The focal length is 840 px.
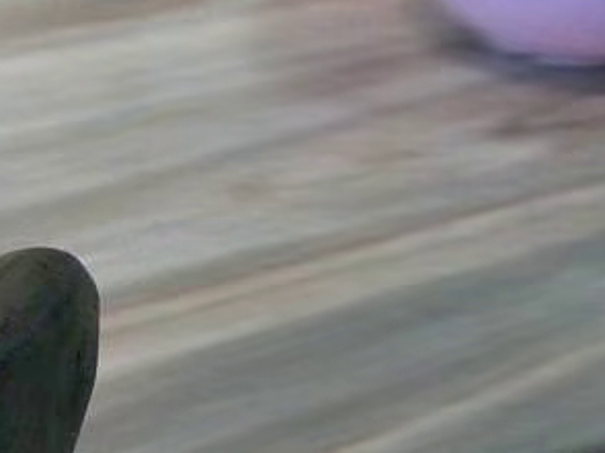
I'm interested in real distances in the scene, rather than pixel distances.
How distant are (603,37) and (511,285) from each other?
107 mm

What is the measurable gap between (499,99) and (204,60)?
0.111 m

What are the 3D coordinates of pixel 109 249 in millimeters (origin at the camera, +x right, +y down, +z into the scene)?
(-52, 6, 229)

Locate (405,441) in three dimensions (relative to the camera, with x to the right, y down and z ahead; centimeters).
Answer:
(2.2, 4.5, 17.4)

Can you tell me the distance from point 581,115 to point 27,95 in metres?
0.192

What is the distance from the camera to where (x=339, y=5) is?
13.97 inches

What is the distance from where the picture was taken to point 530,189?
245mm

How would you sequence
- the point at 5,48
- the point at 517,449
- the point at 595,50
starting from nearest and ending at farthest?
the point at 517,449
the point at 595,50
the point at 5,48

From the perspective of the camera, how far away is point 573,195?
0.241m

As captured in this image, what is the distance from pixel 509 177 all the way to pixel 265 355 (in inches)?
3.93

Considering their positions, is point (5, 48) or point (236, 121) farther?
point (5, 48)

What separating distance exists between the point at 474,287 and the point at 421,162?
5.9 cm

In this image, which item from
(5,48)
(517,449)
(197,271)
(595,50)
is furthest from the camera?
(5,48)

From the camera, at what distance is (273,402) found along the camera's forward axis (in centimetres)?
18.3

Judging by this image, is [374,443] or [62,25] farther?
[62,25]

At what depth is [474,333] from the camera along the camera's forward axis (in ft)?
0.651

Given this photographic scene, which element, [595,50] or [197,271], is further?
[595,50]

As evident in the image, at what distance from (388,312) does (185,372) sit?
51mm

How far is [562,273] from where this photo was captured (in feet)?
0.704

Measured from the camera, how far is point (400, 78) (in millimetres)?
302

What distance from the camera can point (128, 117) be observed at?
11.32 inches

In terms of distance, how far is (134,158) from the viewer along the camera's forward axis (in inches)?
10.48

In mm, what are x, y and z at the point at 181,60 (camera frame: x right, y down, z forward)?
(-45, -62, 322)
